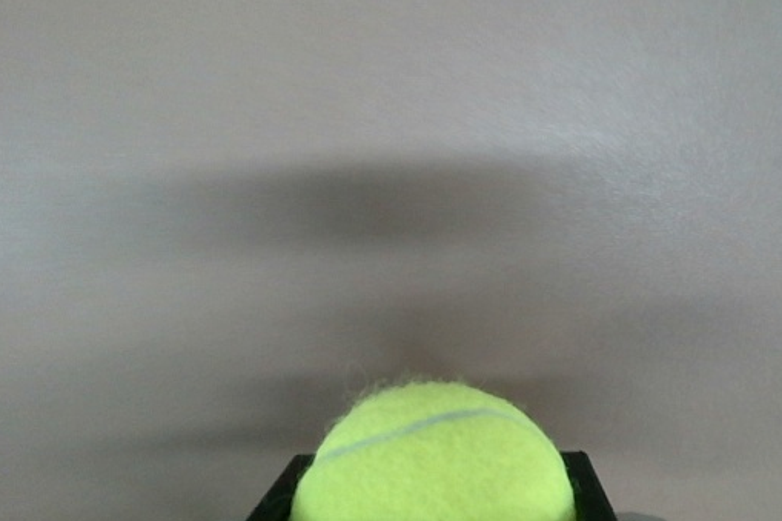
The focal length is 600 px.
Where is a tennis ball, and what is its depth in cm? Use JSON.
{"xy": [434, 520], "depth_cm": 11.2}
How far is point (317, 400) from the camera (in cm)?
23.1
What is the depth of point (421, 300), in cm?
22.4
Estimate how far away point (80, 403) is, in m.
0.233
